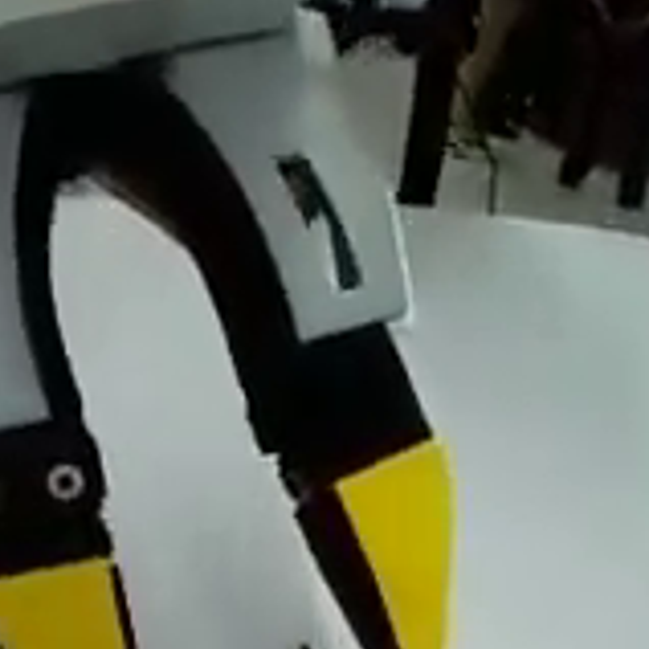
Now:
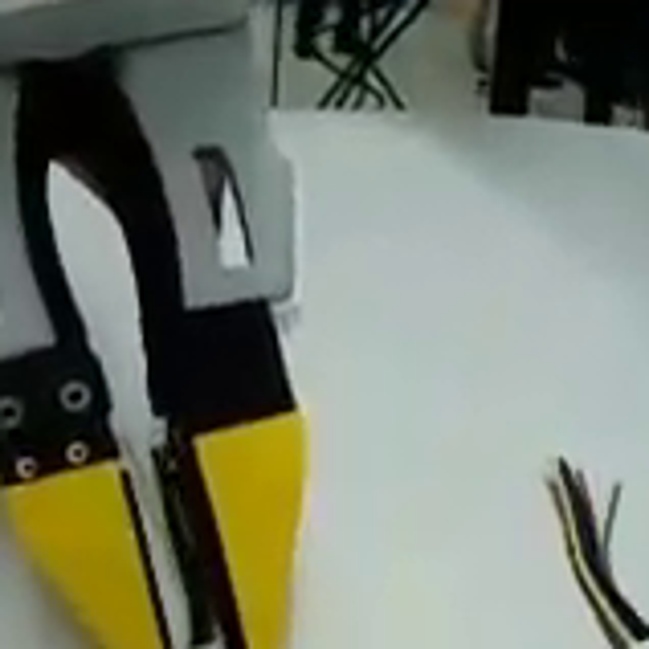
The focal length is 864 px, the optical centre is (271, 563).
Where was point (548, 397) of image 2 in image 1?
hidden
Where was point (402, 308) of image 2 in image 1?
[217, 438]
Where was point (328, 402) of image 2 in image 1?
hidden
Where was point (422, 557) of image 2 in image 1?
out of view
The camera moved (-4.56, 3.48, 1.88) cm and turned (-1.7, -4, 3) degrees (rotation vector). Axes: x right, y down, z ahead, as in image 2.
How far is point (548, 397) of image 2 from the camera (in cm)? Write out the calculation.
Same point in image 1: hidden, so can't triangulate
Estimated depth ≈ 24.5 cm
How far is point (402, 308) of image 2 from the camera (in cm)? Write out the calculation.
Same point in image 1: (217, 438)
Lens distortion: too large to triangulate
Estimated depth ≈ 28.7 cm
